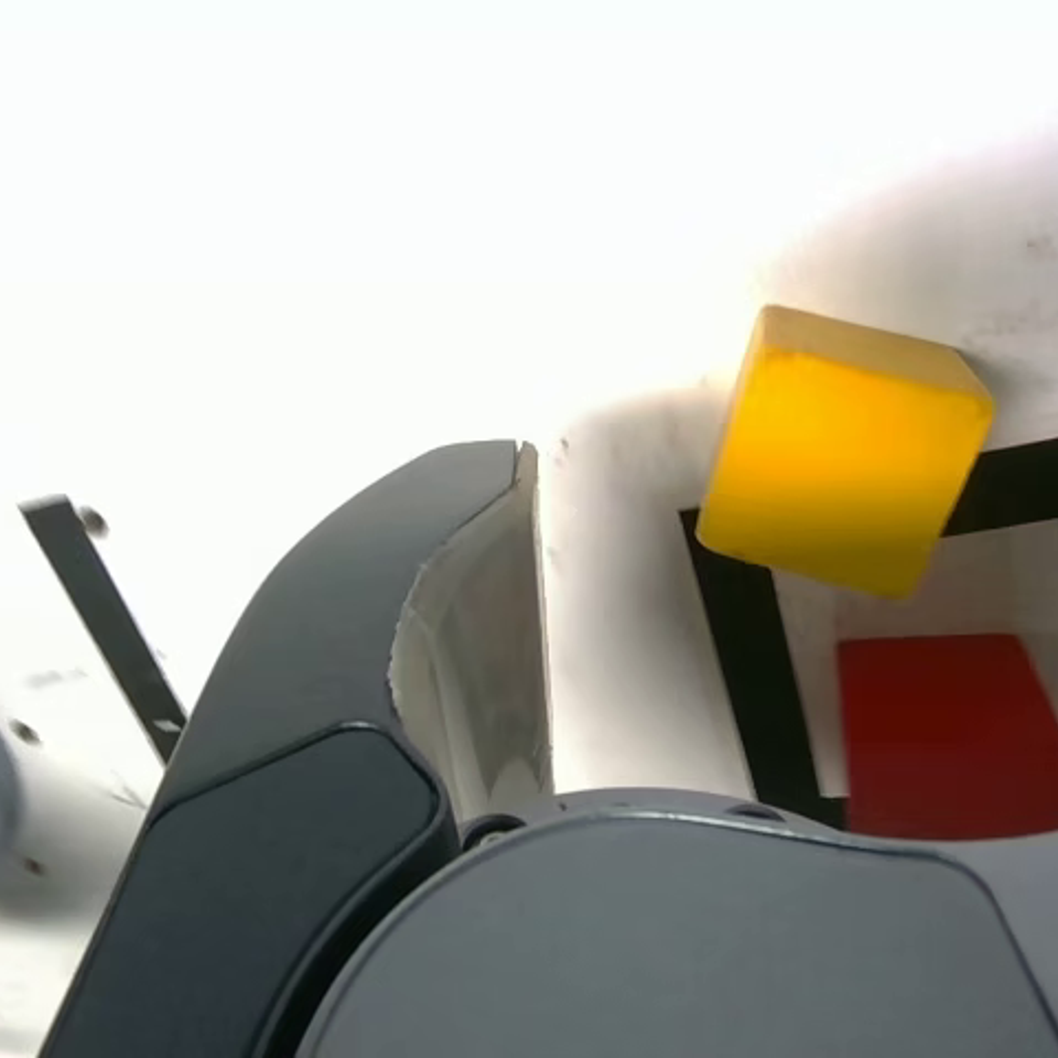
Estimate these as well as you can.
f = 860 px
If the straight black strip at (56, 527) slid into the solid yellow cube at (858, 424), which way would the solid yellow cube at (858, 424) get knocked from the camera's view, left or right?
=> right
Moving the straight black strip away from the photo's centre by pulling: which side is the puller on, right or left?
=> left
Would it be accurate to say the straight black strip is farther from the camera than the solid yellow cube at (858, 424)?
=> yes
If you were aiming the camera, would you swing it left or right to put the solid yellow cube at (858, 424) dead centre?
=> right
